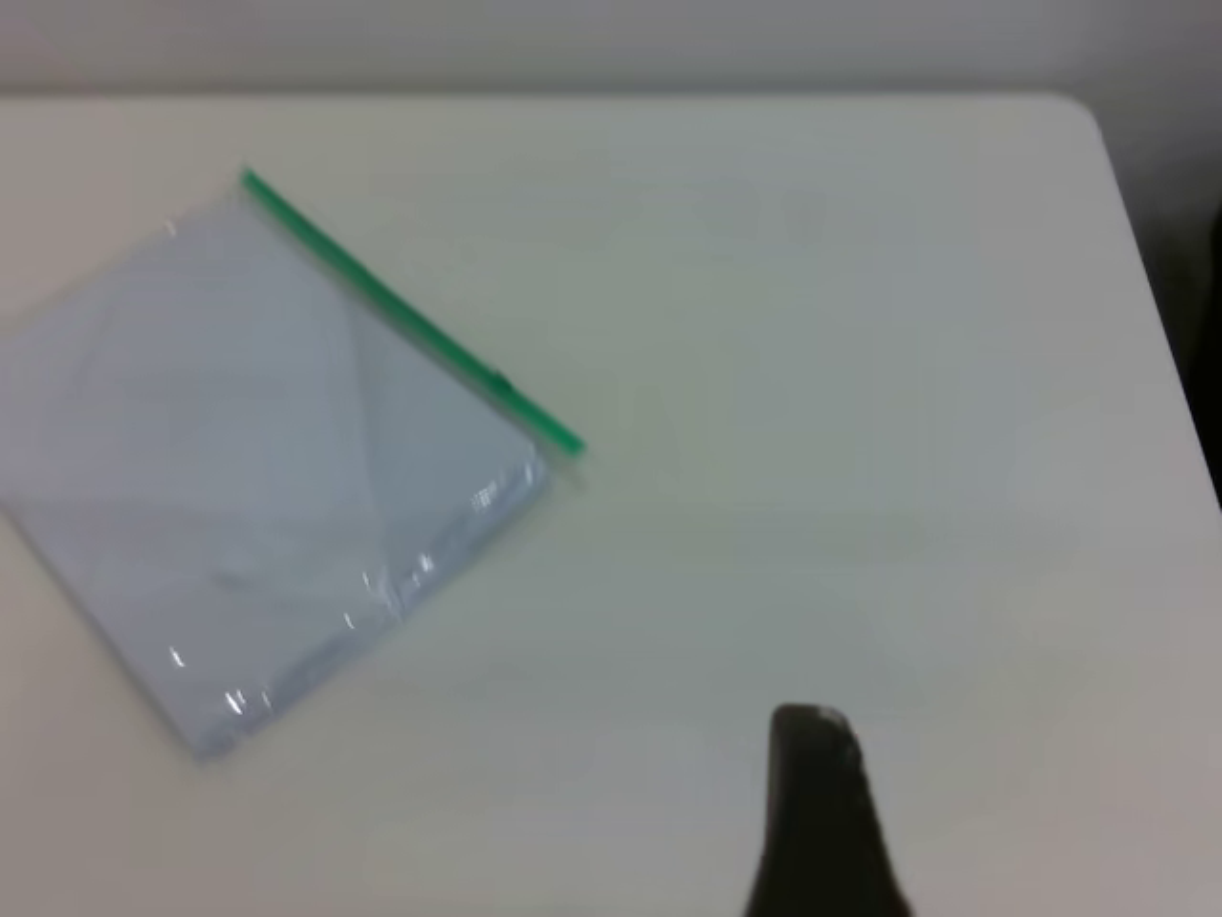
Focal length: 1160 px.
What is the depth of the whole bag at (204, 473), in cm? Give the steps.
Physical size ~ 22.3 cm
Edges: (66, 583), (412, 310)
Apparent size = sqrt((412 - 66)**2 + (583 - 310)**2) = 441 px
Depth = focal length * physical size / apparent size = 1160 * 22.3 / 441 = 58.7 cm
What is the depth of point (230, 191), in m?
0.710
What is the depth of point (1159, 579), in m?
0.528
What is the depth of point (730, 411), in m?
0.593
